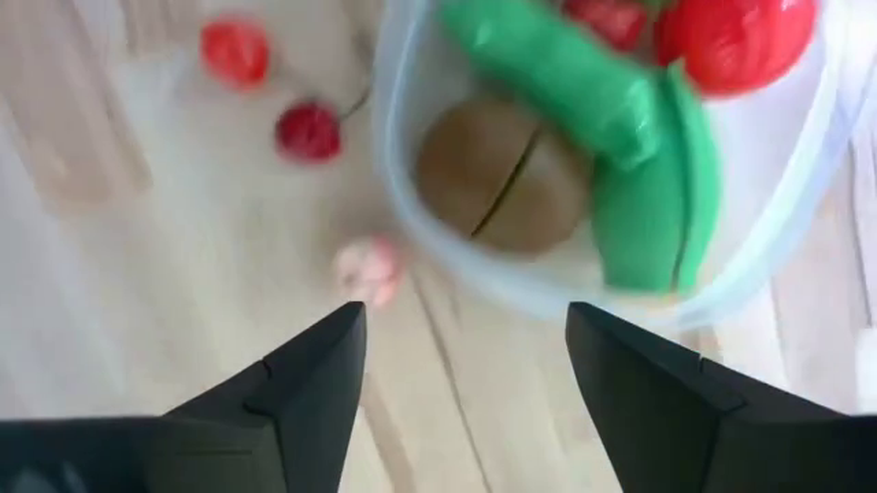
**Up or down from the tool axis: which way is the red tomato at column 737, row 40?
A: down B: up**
B

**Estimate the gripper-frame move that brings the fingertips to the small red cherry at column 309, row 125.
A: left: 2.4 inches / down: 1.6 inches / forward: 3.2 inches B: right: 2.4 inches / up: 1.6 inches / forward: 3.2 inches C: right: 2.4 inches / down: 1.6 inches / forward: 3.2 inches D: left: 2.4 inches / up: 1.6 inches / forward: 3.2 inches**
D

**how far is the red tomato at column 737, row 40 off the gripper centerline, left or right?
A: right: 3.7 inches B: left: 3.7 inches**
A

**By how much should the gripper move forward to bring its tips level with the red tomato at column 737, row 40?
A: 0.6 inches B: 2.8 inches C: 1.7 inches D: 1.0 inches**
B

